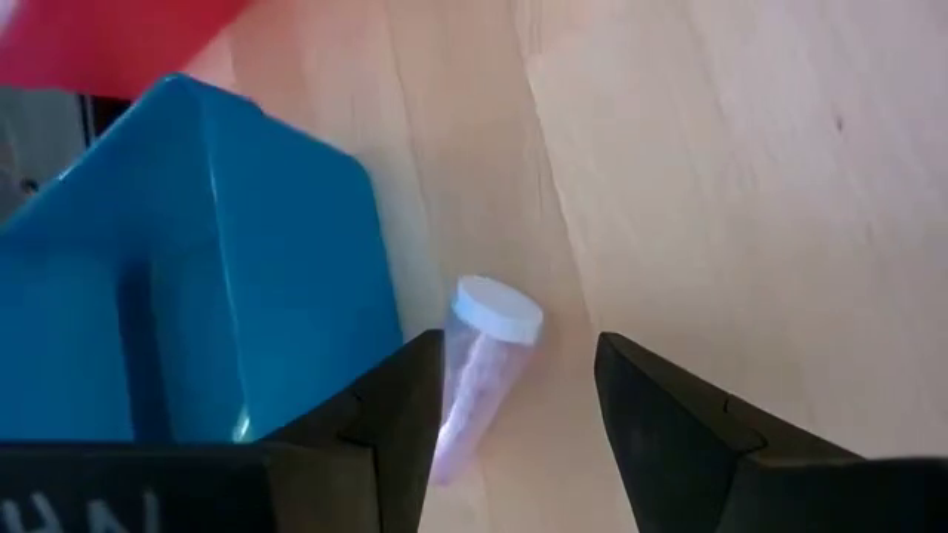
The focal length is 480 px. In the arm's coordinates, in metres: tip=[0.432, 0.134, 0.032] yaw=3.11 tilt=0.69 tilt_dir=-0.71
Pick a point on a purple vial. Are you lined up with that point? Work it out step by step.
Purple vial: pixel (477, 376)
Where the gripper would land if lowered vertically: (576, 344)
Error right in the image ≈ -0.021 m
Error up in the image ≈ -0.009 m
Image right, in the arm's axes = (cos(yaw), sin(yaw)) = (cos(3.11), sin(3.11)) = (-1.000, 0.032)
Image up, in the arm's axes = (-sin(yaw), cos(yaw)) = (-0.032, -1.000)
Move = error right · image right + error up · image up = -0.021 · (-1.000, 0.032) + (-0.009) · (-0.032, -1.000) = (0.021, 0.008) m
Target = tip + move = (0.432, 0.134) + (0.021, 0.008) = (0.453, 0.142) m
Distance to move = √(0.021² + 0.008²) = 0.022 m
Lined up (within 0.02 m)? 0.022 ≥ 0.02, so no
